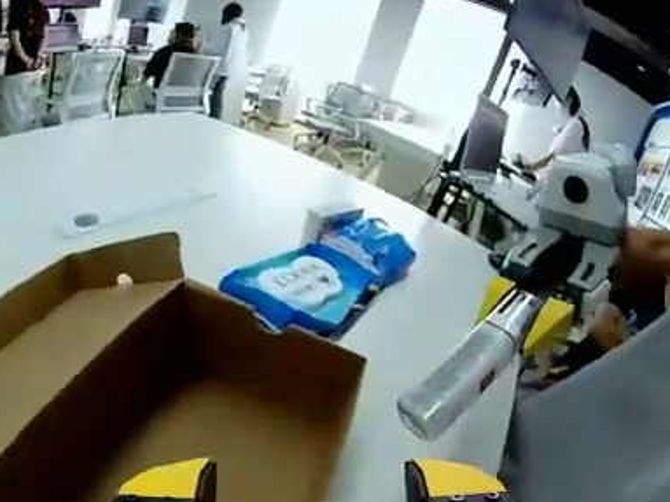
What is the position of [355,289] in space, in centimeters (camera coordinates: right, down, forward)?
(2.5, 4.6, 44.4)

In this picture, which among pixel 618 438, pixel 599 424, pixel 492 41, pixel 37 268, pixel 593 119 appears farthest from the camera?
pixel 492 41

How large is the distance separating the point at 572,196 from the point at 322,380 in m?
0.248

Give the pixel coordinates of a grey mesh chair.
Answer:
[669, 478]

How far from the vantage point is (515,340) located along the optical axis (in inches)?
8.18

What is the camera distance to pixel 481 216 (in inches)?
83.15

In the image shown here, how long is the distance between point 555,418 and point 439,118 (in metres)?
4.726

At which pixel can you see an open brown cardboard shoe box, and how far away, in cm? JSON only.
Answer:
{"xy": [266, 410], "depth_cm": 28.5}

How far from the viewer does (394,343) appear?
0.429 metres

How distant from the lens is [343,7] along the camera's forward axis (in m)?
4.502

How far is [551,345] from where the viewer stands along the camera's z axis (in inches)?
8.31

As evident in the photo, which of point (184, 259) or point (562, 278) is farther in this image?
point (184, 259)

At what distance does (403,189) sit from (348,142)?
179.1 centimetres

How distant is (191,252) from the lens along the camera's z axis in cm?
45.8

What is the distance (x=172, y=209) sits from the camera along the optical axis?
1.779 feet

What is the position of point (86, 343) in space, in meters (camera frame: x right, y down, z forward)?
(-0.162, 0.056, 0.196)

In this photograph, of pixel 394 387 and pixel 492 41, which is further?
pixel 492 41

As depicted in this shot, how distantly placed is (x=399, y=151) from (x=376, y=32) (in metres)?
3.215

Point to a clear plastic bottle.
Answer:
(455, 380)

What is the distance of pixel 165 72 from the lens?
247.2 centimetres
